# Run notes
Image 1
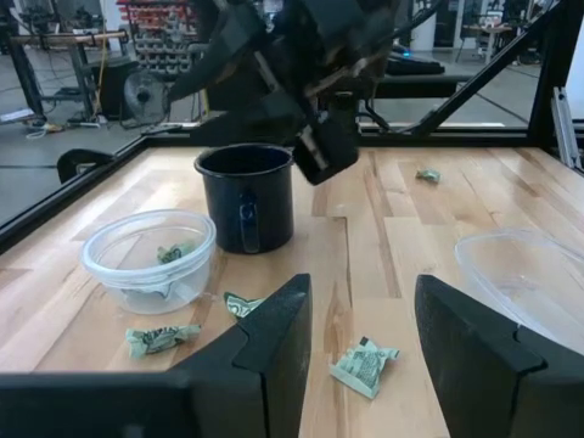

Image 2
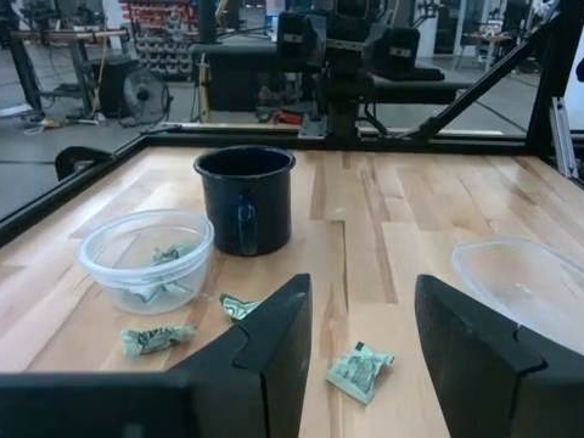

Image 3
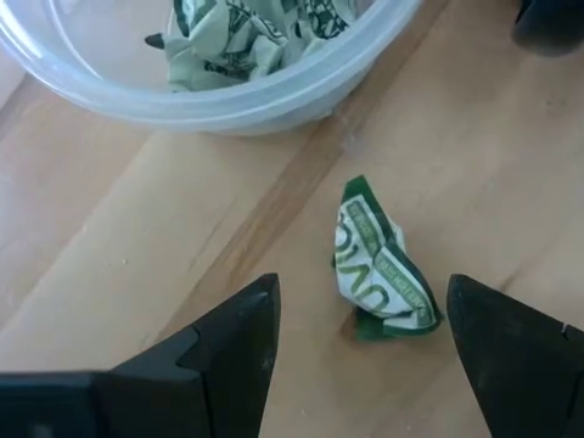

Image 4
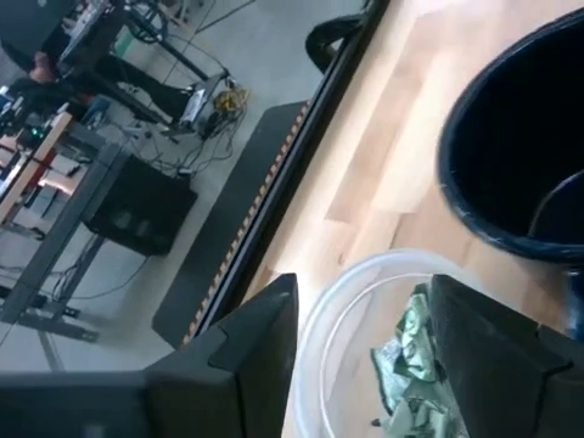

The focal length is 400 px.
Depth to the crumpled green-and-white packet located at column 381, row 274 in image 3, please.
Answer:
11.7 cm
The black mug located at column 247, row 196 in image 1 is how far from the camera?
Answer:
39.6 cm
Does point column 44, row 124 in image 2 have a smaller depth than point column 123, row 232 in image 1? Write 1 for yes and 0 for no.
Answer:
0
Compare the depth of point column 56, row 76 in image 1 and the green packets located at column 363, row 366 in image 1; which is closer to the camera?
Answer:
the green packets located at column 363, row 366 in image 1
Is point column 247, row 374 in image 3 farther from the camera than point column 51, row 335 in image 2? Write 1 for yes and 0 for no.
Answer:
0
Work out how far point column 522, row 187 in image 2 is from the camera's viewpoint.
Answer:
56.5 cm
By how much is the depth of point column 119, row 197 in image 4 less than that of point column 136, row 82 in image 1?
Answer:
90.8 cm
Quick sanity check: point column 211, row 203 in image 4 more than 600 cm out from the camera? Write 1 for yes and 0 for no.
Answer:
0
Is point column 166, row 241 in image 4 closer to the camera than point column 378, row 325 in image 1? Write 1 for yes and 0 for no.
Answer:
0
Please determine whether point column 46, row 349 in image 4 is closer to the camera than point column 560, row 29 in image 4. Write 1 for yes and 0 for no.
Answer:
0
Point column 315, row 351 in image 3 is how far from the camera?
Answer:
12.7 cm
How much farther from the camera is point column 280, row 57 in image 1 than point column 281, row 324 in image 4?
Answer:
19.4 cm
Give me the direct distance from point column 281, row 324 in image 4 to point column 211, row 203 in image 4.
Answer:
260.0 cm
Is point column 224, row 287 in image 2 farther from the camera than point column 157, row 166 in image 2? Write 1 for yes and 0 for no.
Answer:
0
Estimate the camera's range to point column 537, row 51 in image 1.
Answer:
64.9 cm
